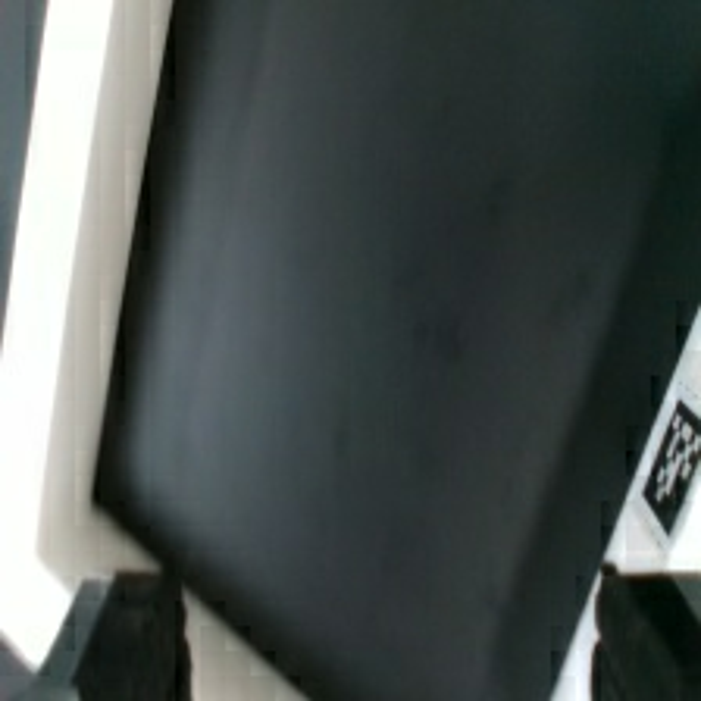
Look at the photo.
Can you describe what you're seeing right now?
A wide, dark, smooth surface with a pale rim on the left and a white piece carrying a black-and-white patterned marker on the right, with dark gripper tips at the bottom corners.
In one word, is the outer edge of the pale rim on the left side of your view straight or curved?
straight
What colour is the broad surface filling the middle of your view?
dark grey, nearly black
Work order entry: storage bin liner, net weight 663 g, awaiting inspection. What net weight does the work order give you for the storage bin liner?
The work order lists a net weight of 663 g.
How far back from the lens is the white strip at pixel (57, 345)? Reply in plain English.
The white strip at pixel (57, 345) appears at a camera distance of 6.4 inches.
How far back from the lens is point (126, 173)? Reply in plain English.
In this image, the depth of point (126, 173) is roughly 6.8 inches.
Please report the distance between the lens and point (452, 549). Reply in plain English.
The depth at point (452, 549) is 6.9 inches.
